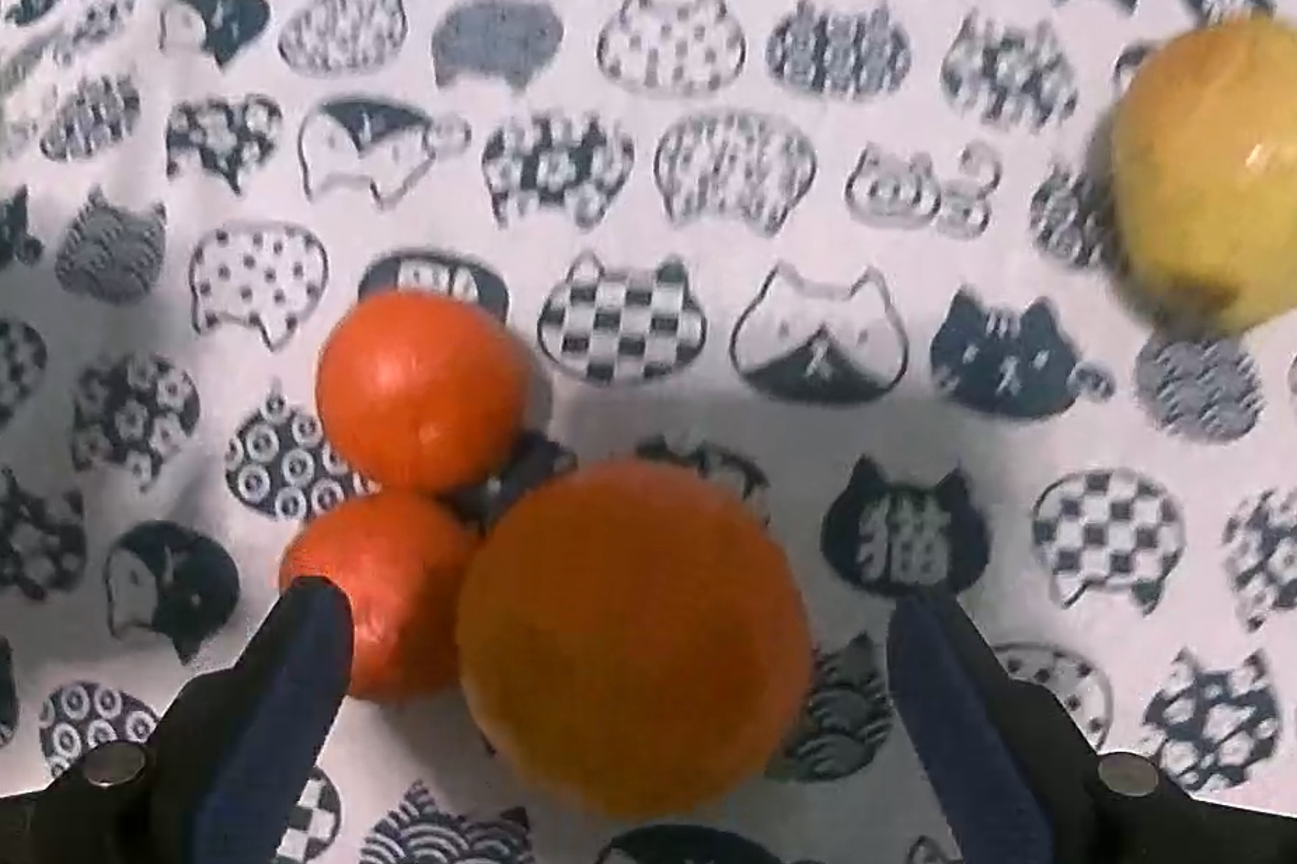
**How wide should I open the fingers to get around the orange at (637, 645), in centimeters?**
6.0

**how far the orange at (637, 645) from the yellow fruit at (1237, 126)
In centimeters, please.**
16.5

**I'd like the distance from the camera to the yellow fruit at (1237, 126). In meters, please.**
0.148

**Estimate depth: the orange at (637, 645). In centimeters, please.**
13.1

